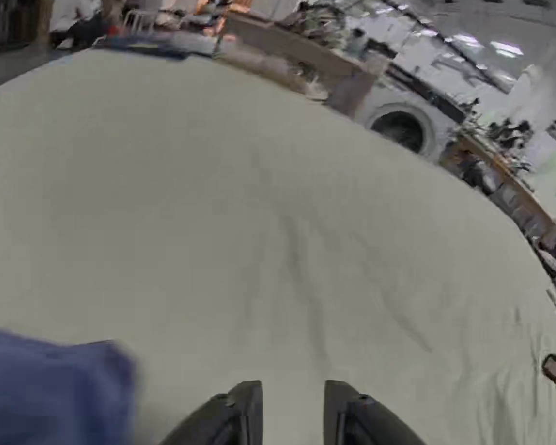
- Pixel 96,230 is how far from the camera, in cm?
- about 23.3 cm
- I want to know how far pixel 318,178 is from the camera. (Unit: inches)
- about 18.7 in
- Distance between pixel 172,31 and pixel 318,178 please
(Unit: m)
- about 3.741 m
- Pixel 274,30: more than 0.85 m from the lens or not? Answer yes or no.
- yes
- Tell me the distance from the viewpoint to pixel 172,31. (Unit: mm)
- about 2920 mm
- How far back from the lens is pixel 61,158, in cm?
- about 27.7 cm
